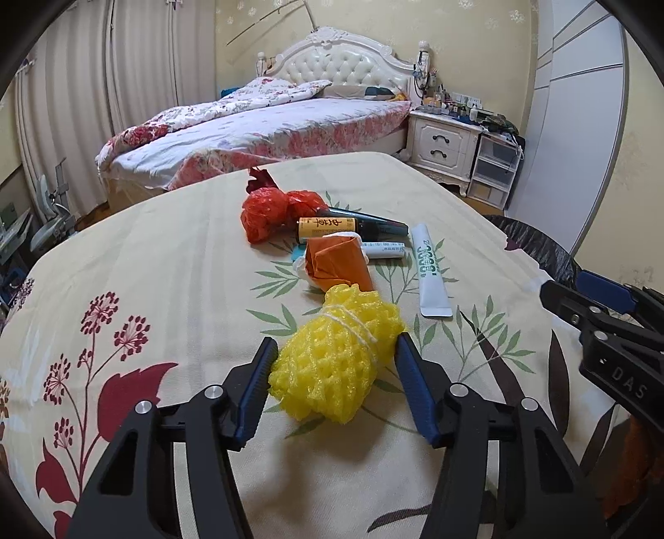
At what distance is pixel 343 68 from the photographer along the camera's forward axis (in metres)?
1.729

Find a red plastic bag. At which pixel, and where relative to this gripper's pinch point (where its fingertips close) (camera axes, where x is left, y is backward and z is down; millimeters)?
(270, 211), offset (55, -75, -92)

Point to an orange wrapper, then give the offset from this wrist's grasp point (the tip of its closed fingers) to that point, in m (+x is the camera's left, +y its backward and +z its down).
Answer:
(338,261), offset (-0.002, -0.019, -0.045)

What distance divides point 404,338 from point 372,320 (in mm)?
17

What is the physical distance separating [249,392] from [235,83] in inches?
142.92

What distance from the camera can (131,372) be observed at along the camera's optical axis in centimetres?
12.8

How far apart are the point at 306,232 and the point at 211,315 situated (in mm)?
103

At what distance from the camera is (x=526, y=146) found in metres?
1.214

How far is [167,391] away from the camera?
0.406 feet

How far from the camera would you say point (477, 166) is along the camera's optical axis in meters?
1.525

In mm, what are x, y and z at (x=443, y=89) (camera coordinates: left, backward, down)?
(-885, -1516, -1549)

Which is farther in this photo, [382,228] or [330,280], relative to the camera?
[382,228]

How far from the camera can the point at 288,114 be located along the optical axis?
3.076 ft

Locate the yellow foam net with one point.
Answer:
[338,352]

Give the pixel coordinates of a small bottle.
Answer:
(332, 228)

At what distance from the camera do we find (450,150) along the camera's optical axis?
1.525 m

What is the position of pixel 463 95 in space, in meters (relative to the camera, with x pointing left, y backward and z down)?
(-1.046, -1.484, -1.507)

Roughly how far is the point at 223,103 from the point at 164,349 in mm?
2240

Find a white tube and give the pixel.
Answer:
[429, 269]

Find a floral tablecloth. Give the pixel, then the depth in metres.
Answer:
(145, 265), 0.210 metres

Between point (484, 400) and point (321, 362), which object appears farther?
point (321, 362)

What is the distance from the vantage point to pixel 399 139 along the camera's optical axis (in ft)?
5.151

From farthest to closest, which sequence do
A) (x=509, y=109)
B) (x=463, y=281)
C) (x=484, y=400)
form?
(x=509, y=109) → (x=463, y=281) → (x=484, y=400)
